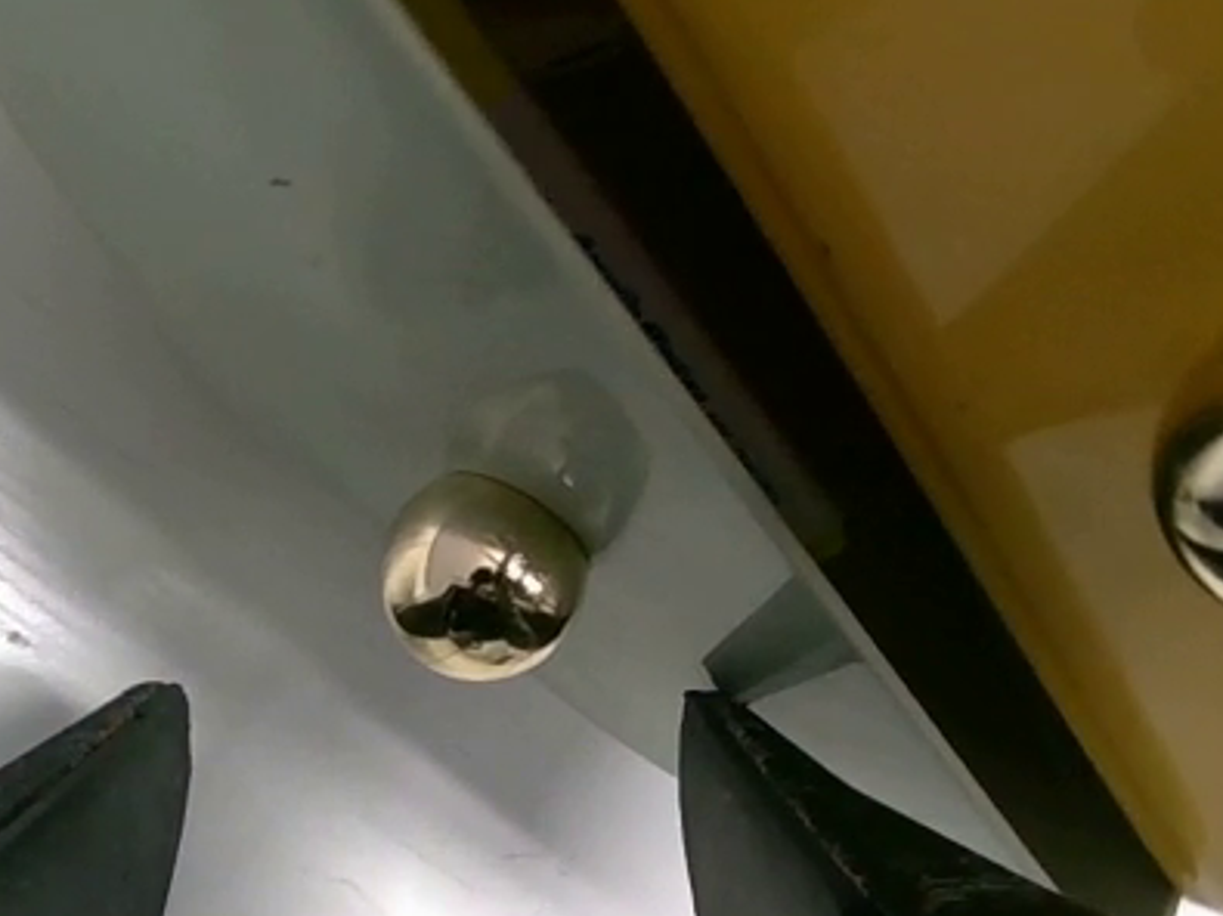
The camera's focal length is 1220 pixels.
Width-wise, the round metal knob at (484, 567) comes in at two centimetres.
